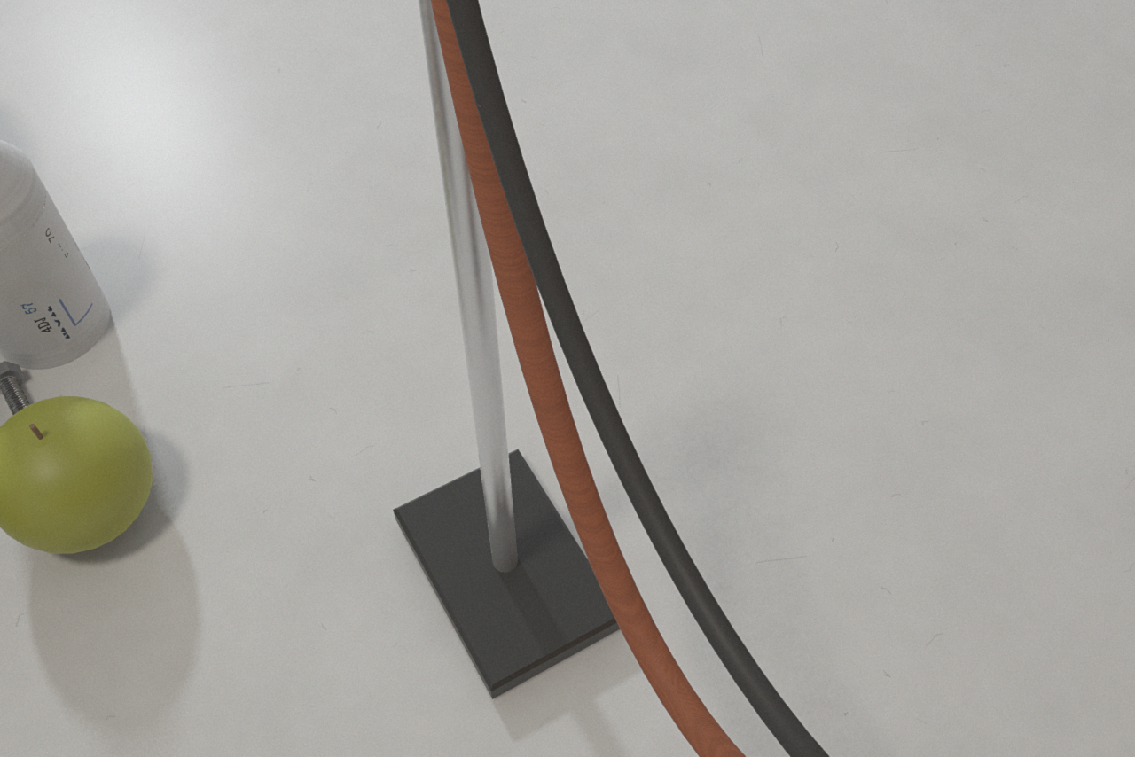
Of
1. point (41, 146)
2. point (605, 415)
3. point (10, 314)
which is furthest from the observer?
point (41, 146)

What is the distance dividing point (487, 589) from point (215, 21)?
48.0cm

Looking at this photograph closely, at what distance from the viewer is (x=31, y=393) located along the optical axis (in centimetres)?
62.2

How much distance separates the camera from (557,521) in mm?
561

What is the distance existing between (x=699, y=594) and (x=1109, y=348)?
44.2cm

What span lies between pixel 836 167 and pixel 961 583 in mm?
282

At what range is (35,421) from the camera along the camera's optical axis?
53.0 cm

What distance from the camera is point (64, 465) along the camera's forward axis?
0.52 m

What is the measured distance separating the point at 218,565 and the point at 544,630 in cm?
16.9

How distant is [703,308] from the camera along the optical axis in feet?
2.15

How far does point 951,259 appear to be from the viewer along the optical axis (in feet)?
2.21

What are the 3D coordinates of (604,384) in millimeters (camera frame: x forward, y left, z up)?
(302, -10, -2)

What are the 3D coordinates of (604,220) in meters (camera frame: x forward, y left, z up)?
(0.691, -0.022, 0.096)

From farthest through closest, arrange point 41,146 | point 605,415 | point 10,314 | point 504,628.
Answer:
point 41,146, point 10,314, point 504,628, point 605,415

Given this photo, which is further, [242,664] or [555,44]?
[555,44]

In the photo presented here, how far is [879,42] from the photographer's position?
2.564 ft

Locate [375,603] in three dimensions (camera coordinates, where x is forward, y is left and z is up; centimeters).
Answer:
(55.4, 9.4, -11.0)

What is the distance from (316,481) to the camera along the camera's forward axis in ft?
1.94

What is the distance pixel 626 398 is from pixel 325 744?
0.23 meters

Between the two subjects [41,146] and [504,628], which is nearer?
[504,628]

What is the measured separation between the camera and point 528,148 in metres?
0.72

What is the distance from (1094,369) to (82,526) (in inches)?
20.99

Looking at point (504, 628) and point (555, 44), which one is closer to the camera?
point (504, 628)
